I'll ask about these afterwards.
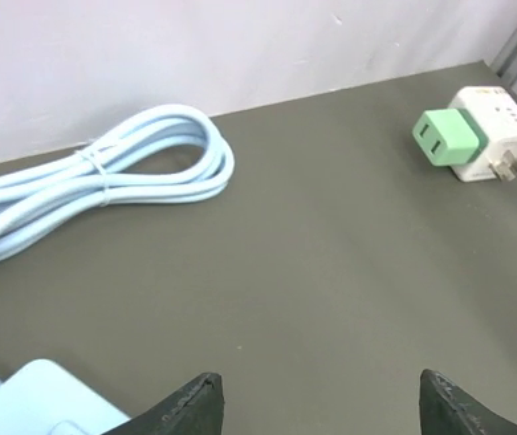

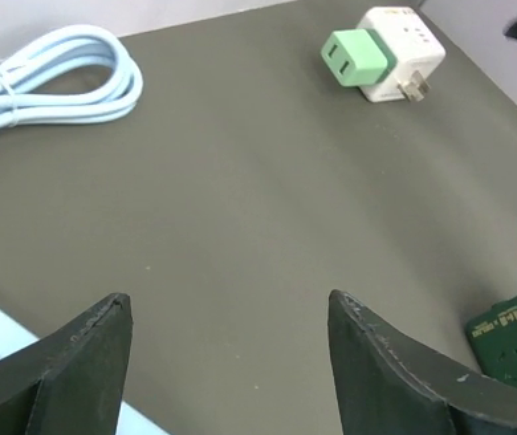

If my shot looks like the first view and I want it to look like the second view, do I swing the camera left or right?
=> Right.
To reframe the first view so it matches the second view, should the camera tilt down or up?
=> Down.
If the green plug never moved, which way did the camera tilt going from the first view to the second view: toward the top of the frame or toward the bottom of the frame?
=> Toward the bottom of the frame.
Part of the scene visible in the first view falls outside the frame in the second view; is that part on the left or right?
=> Left.
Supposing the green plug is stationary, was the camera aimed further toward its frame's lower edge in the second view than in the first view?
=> Yes.
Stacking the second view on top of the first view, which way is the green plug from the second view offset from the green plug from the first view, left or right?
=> Left.
